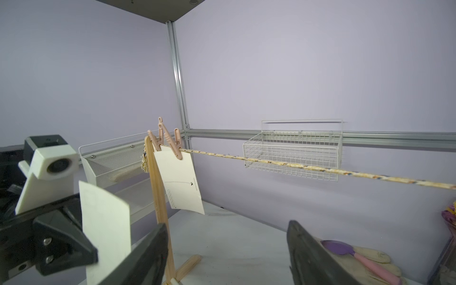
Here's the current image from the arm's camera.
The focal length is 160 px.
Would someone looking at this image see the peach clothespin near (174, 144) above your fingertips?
Yes.
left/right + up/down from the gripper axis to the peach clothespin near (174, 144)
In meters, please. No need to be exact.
Left: 0.10 m and down: 0.06 m.
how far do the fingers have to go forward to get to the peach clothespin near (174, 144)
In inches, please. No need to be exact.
8 in.
